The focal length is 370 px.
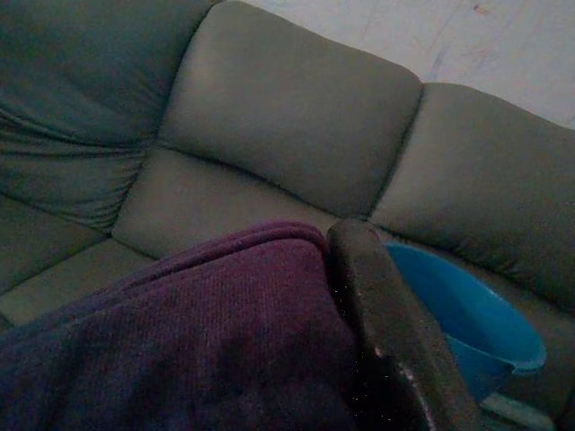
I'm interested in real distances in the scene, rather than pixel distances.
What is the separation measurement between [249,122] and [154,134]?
0.721 feet

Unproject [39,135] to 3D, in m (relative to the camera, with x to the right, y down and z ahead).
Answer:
(-0.485, -0.149, 0.707)

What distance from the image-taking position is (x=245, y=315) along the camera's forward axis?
0.060m

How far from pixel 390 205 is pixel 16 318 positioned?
0.640 metres

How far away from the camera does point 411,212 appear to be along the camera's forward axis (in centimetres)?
70.3

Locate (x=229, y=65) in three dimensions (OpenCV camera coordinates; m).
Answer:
(-0.112, -0.280, 0.694)

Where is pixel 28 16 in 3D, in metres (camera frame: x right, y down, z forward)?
(-0.469, -0.352, 0.655)

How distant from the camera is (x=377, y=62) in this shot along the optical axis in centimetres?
70.2

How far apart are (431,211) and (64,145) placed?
0.733m

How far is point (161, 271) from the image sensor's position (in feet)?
0.220

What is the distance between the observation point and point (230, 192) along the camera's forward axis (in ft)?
2.412

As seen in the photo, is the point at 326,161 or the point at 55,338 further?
the point at 326,161

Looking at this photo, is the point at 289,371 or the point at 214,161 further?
the point at 214,161

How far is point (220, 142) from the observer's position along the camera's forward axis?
72.0 cm

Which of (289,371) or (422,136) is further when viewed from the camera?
(422,136)

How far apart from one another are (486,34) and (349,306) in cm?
89.7

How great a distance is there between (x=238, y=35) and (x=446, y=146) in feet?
1.477

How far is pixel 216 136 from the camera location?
0.716 meters

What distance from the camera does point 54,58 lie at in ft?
2.217

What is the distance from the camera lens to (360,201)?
72.4 cm

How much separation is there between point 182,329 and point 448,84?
2.576 feet
